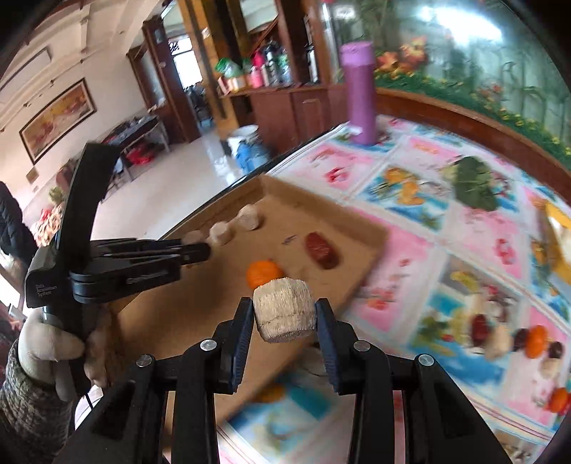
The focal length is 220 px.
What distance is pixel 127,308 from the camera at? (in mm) Looks like 229 mm.
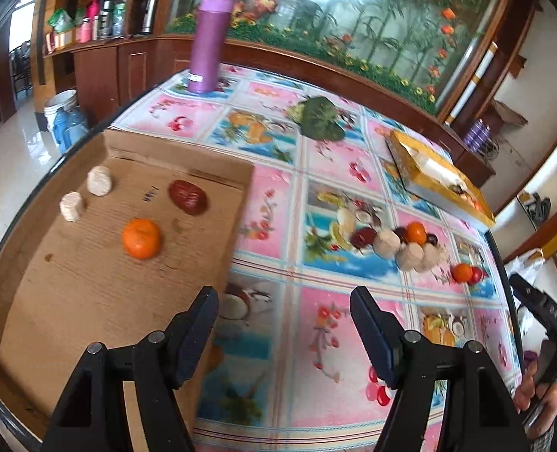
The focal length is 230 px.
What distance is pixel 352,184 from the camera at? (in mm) Looks like 321 mm.
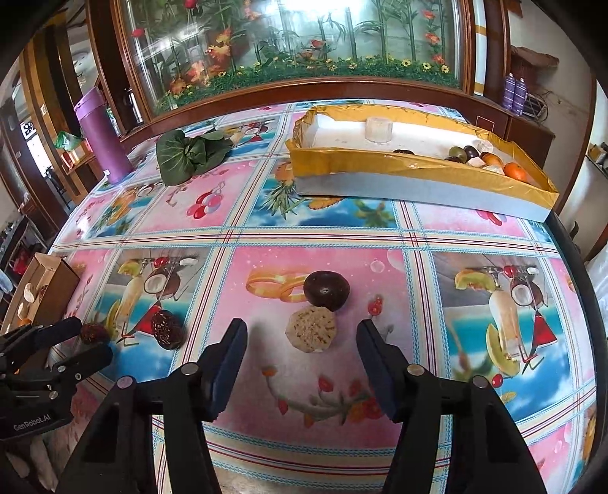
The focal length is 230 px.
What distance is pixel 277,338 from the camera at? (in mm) Looks like 128 mm.
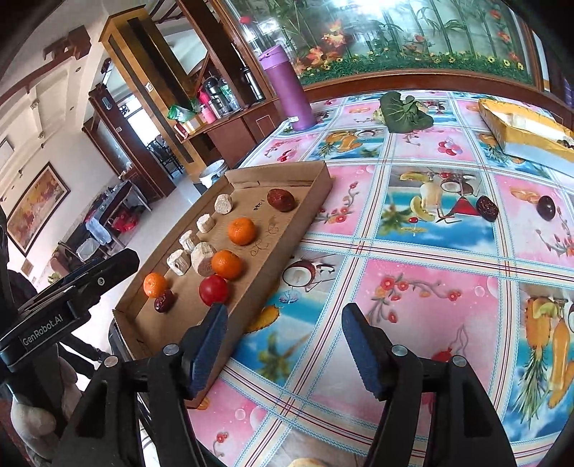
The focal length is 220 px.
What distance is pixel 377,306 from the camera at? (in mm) Looks like 152 mm.
